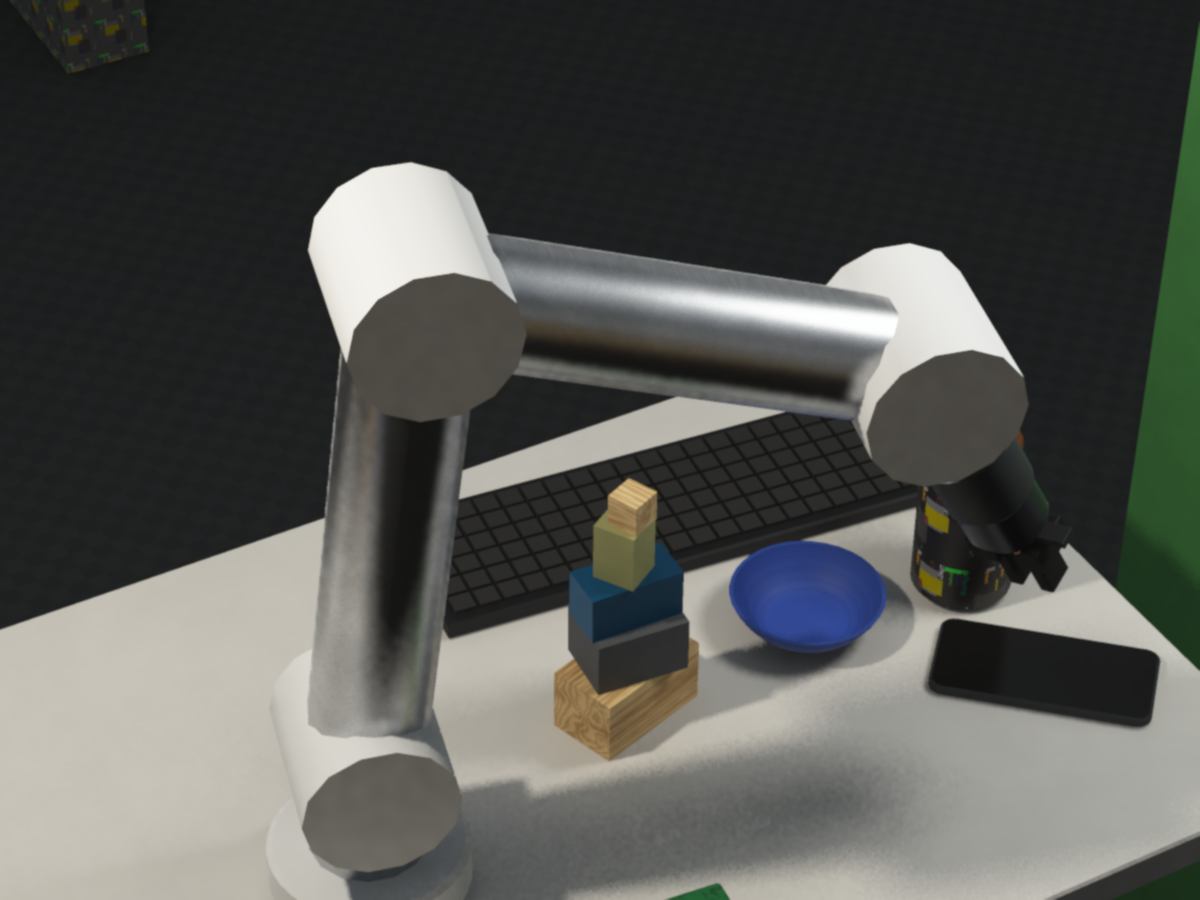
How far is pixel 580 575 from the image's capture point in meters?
2.140

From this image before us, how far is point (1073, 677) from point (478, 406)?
5.615ft

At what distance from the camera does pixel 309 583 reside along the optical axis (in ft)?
7.632

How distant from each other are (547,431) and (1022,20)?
116.0 centimetres

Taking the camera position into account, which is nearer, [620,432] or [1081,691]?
[1081,691]

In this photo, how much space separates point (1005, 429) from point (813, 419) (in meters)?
0.538

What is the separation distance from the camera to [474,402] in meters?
1.806

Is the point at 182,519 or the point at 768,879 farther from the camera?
the point at 182,519

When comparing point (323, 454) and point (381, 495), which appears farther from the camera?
point (323, 454)

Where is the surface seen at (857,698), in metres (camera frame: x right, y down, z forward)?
(0.181, 0.174, 2.237)

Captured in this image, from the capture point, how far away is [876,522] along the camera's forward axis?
2385 mm

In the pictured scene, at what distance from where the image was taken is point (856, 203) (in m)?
4.215

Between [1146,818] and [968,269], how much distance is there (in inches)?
79.28

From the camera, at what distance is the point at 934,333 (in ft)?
6.189

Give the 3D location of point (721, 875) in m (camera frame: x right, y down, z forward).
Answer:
(0.080, 0.281, 2.105)

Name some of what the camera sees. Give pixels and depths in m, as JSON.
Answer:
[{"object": "bowl", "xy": [807, 595], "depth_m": 2.315}, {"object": "cube", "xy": [632, 507], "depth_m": 2.090}]

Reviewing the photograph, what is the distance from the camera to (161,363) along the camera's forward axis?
3.933 meters

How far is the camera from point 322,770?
196.7 cm
